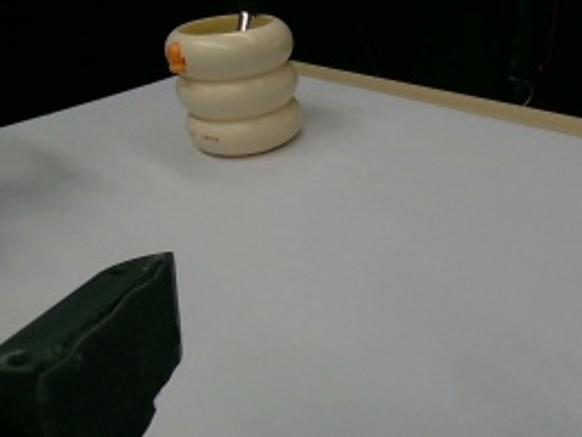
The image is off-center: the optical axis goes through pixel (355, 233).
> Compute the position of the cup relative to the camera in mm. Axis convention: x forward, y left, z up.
(371, 94, 125)
